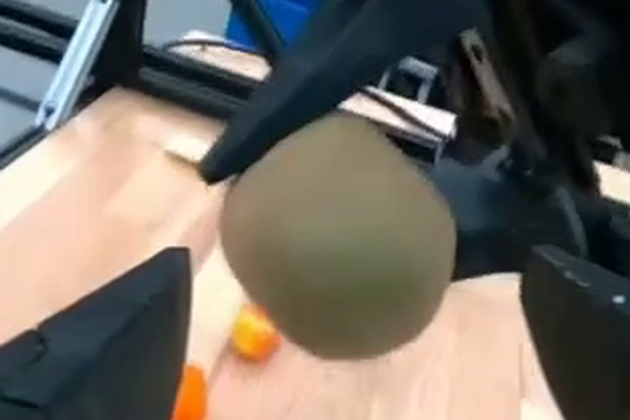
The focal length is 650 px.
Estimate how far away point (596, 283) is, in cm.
8.8
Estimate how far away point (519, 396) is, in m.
0.430
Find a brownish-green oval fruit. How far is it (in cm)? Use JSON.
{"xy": [336, 215], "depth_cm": 12.5}
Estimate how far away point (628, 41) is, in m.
0.154
